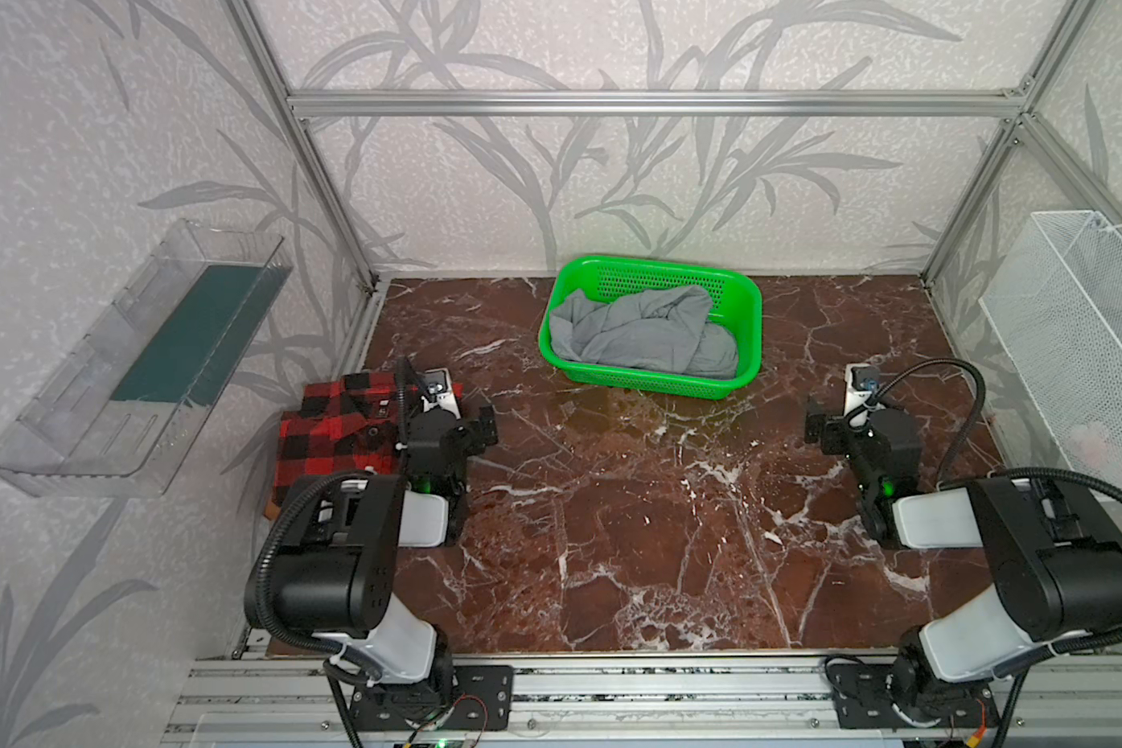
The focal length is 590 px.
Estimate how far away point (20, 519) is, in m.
0.56
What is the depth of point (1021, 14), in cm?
88.5
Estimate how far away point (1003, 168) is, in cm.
104.8
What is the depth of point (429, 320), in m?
1.18
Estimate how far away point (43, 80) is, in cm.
58.6
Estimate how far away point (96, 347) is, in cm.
64.1
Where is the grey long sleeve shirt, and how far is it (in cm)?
(667, 330), 109.2 cm
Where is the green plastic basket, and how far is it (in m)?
(659, 328), 1.093 m
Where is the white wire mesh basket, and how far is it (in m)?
(1104, 392), 0.817 m
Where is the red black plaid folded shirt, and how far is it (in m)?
(351, 422), 0.916 m
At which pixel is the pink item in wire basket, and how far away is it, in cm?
(1087, 438), 76.0 cm
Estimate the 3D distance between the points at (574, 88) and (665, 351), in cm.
47.2
